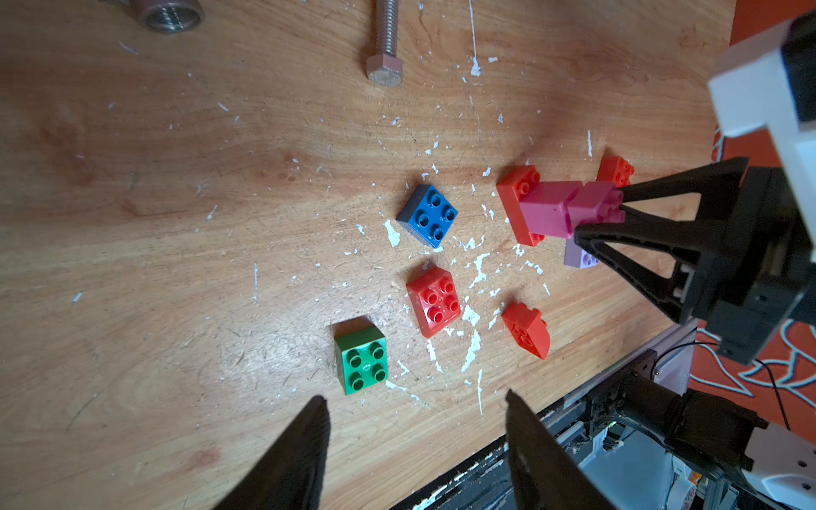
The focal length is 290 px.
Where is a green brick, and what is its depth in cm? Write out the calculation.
Position in the image: (361, 353)
Endpoints: (337, 368), (386, 351)
Span in the image = sqrt((386 - 337)^2 + (368 - 351)^2) = 52 px
True span: about 3.4 cm
Distance from the camera = focal length * true span / span in the image = 290 * 3.4 / 52 = 19.0 cm
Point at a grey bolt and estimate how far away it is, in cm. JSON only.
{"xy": [383, 66], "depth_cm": 16.9}
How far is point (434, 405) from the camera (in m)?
0.260
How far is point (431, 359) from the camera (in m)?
0.249
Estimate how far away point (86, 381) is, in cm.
14.0
